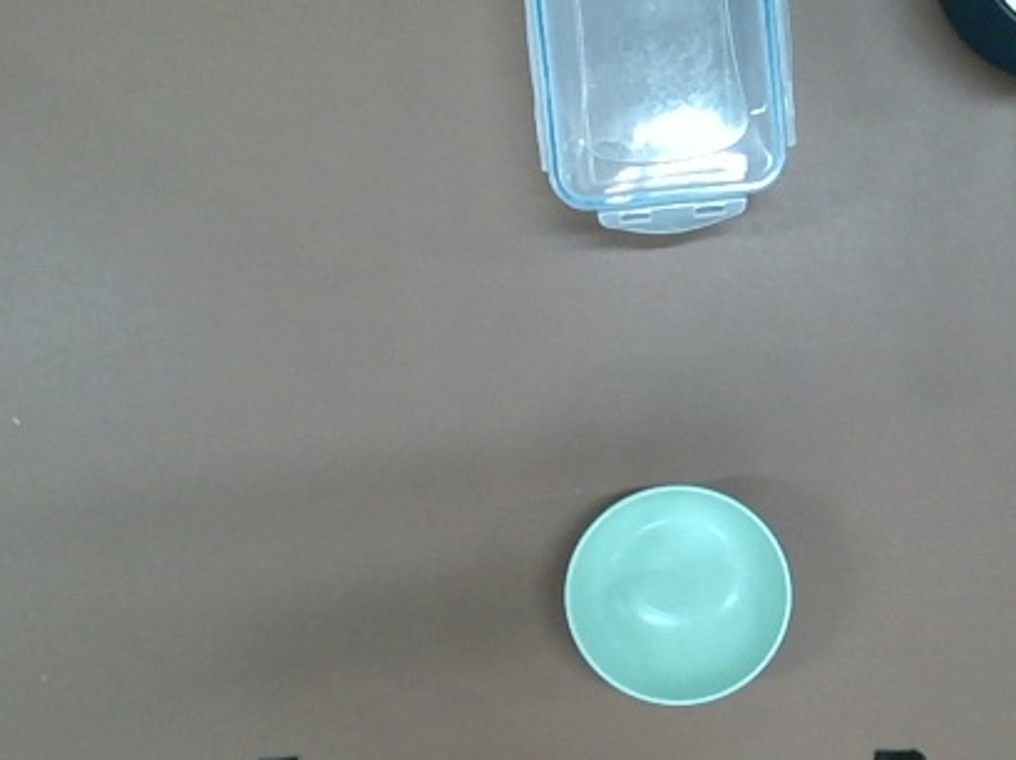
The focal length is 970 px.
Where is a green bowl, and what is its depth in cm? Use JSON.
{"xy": [679, 579], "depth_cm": 61.6}
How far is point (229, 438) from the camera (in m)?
0.614
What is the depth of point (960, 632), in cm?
62.6
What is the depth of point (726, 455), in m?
0.615
